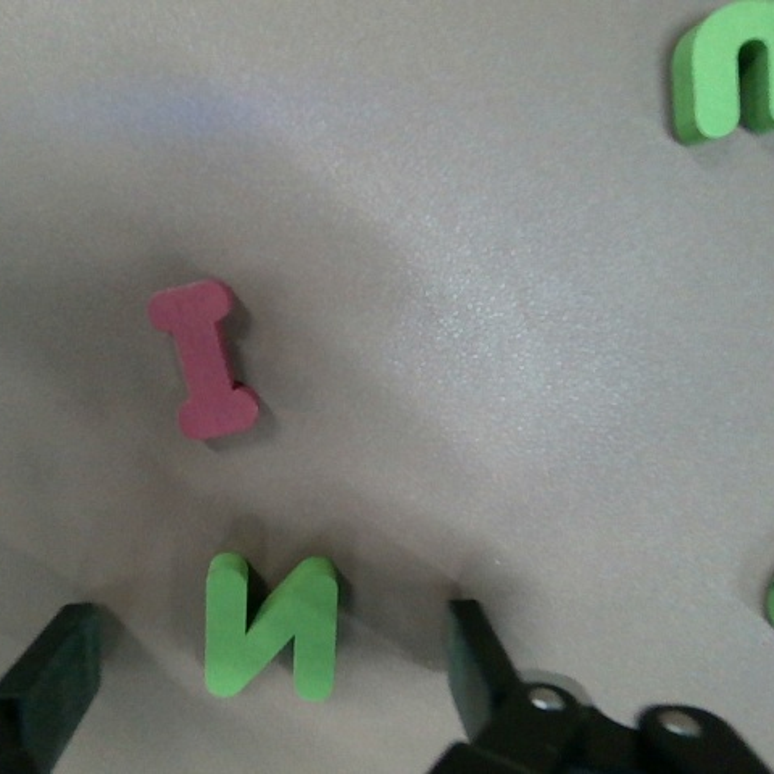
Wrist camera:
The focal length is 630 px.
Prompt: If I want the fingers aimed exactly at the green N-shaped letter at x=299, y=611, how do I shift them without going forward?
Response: right: 7 millimetres, up: 14 millimetres

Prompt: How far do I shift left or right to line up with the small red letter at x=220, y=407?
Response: left: 9 millimetres

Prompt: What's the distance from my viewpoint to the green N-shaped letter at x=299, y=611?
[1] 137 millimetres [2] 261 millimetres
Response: 1

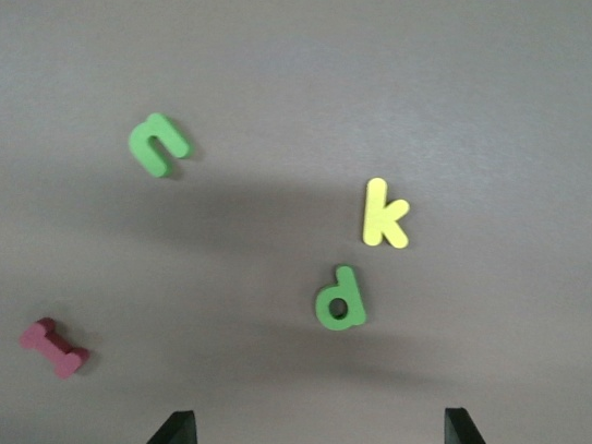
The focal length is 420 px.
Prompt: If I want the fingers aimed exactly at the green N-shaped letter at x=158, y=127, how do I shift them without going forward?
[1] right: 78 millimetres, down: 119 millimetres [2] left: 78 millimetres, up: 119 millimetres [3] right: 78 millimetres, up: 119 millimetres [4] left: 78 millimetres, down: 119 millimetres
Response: 2

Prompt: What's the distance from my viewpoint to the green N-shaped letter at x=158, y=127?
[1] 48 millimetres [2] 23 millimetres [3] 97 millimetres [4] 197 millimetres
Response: 4

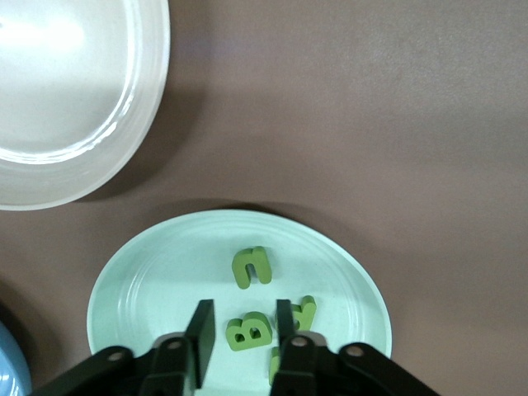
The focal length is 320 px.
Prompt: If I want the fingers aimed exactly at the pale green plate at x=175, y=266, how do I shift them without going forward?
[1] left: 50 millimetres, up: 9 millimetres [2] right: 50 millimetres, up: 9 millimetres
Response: 1

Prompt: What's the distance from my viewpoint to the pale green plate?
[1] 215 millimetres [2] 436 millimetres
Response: 1

